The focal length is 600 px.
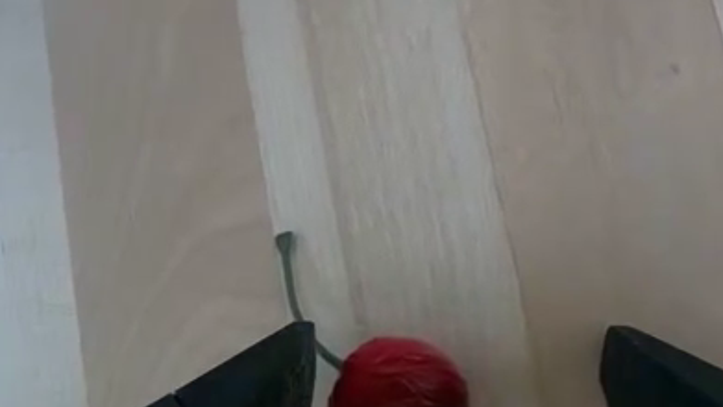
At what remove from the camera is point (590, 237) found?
0.108m

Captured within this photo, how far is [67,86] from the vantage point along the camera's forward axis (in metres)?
0.144

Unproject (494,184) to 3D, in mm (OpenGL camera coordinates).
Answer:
(26, 4, -114)

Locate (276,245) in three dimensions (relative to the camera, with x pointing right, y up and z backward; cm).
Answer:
(-1.7, -0.9, -12.3)

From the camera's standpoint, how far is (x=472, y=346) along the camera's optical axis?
110 millimetres

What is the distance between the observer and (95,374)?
12.6 cm

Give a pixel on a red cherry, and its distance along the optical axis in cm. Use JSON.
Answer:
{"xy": [398, 396], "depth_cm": 9.8}

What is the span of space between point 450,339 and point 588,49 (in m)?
0.062

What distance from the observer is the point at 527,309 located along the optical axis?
0.108 meters

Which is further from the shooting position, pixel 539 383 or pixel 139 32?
pixel 139 32

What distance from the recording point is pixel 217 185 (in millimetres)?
129

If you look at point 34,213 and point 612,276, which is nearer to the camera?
point 612,276

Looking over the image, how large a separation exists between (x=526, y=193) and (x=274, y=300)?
0.177 feet

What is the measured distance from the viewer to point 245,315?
122 millimetres

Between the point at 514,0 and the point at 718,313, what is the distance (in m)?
0.071

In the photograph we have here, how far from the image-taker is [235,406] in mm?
71

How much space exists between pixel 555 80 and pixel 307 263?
0.198ft
